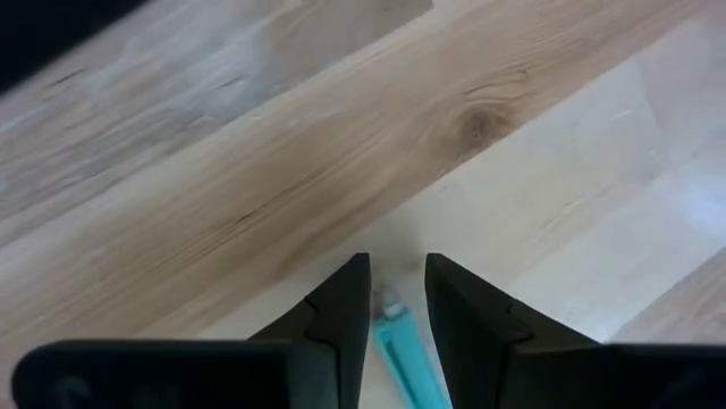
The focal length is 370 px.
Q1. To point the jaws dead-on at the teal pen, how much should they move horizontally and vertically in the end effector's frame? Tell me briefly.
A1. 0.1cm right and 2.2cm down, roughly.

